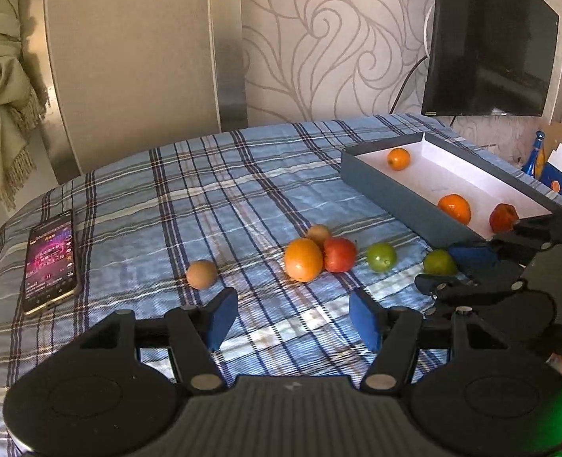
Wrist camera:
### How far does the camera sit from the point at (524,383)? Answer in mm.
The point at (524,383) sits about 43 millimetres away.

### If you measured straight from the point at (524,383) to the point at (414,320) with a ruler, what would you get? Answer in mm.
roughly 47 millimetres

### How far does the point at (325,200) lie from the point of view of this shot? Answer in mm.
Depth: 333 millimetres.

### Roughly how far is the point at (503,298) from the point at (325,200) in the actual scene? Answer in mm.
They're about 230 millimetres apart.

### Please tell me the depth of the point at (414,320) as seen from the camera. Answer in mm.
I'd estimate 88 millimetres.

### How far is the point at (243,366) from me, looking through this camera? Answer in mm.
Its depth is about 185 millimetres.

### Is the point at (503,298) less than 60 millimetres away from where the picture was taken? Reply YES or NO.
NO

